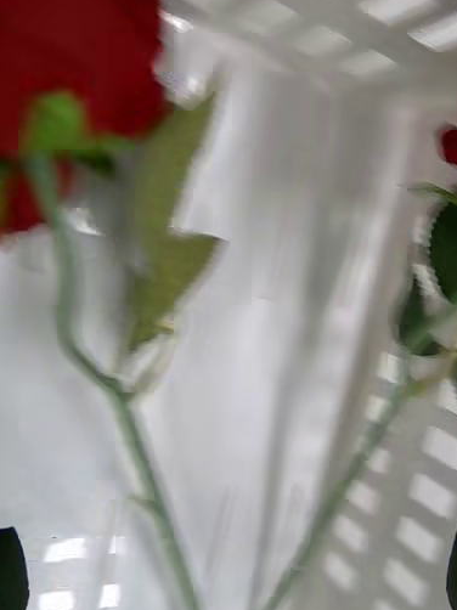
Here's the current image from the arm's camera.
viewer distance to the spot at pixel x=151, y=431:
225 mm
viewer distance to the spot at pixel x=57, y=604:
224 mm
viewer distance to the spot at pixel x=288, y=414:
260 mm
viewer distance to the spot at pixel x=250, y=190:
218 mm
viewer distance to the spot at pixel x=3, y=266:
181 mm
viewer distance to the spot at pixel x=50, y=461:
207 mm
